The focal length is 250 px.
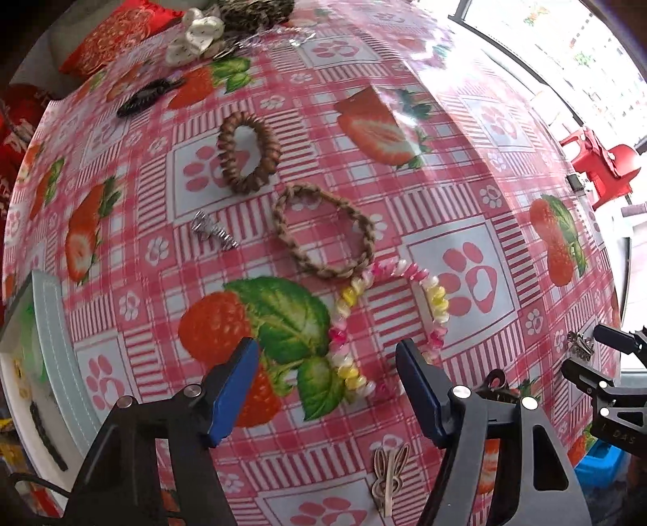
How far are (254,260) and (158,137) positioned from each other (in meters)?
0.147

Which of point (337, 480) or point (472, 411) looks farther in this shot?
point (337, 480)

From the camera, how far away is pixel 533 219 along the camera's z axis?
14.4cm

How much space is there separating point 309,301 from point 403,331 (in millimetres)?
52

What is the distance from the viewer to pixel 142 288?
0.126m

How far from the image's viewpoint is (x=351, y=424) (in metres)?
0.117

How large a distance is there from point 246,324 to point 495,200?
18.4cm

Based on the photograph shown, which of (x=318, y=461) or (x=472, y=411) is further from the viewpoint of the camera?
(x=318, y=461)

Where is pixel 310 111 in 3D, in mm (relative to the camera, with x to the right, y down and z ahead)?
(-11, -121, 154)

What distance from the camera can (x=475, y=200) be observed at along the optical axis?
0.143 metres

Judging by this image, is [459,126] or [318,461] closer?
[318,461]

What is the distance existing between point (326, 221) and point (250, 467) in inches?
5.93

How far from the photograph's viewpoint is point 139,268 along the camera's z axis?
5.04 inches

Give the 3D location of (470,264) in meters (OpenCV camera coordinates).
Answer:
(0.088, -0.007, 0.134)

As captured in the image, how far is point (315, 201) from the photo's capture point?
0.139 m

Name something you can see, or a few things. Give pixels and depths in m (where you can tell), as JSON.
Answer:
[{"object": "small silver clip", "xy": [212, 232], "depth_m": 0.133}, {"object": "brown spiral bracelet", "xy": [268, 137]}, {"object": "white tray", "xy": [50, 323]}, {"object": "black hair clip", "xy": [148, 96], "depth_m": 0.149}, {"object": "tan rabbit-shaped clip", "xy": [387, 474], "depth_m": 0.110}, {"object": "braided tan bracelet", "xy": [366, 232]}]

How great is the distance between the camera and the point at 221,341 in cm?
12.3

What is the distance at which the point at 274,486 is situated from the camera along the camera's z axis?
107 millimetres
